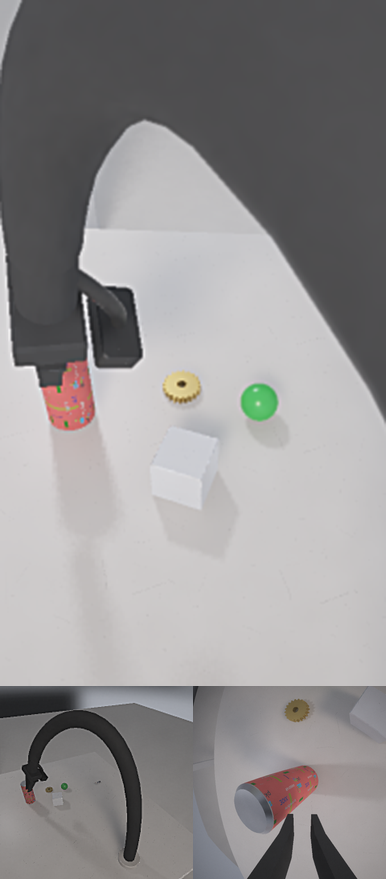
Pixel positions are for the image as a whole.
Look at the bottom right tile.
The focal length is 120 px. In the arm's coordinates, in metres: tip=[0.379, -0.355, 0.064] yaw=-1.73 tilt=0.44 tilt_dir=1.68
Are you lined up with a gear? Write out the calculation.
Gear: pixel (300, 713)
Where the gripper would land: (330, 787)
Gap right in the image ≈ -0.054 m
Gap up in the image ≈ 0.129 m
Image right, in the arm's axes = (cos(yaw), sin(yaw)) = (cos(-1.73), sin(-1.73)) = (-0.159, -0.987)
Image up, in the arm's axes = (-sin(yaw), cos(yaw)) = (0.987, -0.159)
Move = gap right × image right + gap up × image up = -0.054 × (-0.159, -0.987) + 0.129 × (0.987, -0.159) = (0.136, 0.033) m
New position = tip + move = (0.379, -0.355) + (0.136, 0.033) = (0.515, -0.322) m
Length of the move = √(0.136² + 0.033²) = 0.140 m
Lined up (within 0.02 m)? 0.140 ≥ 0.02, so no
